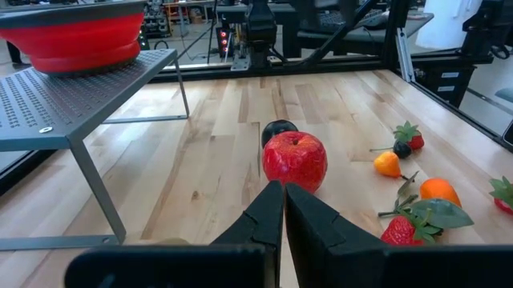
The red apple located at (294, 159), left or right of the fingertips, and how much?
right: 2.9 cm
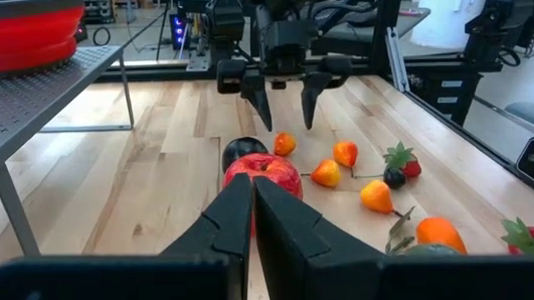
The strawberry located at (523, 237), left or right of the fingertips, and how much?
right: 27.2 cm
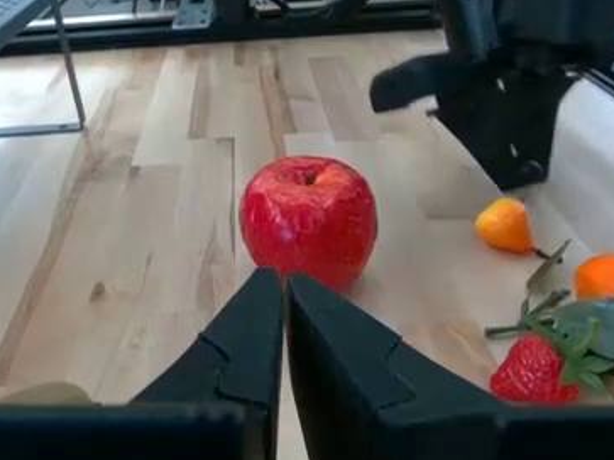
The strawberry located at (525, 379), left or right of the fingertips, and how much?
right: 12.2 cm
